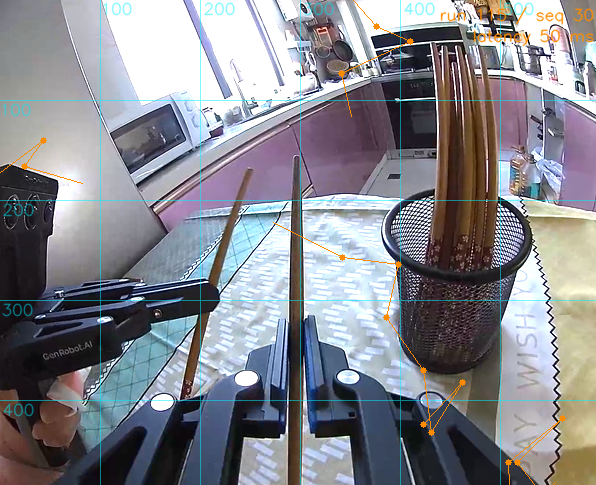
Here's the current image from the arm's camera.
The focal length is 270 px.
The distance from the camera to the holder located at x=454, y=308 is 11.7cm.
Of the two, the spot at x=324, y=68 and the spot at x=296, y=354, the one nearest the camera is the spot at x=296, y=354.
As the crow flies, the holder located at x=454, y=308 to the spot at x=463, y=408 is 7.8cm.
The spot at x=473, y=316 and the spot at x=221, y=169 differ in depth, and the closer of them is the spot at x=473, y=316.
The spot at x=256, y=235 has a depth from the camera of 39.4cm.
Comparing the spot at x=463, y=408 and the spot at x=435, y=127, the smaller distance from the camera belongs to the spot at x=463, y=408.
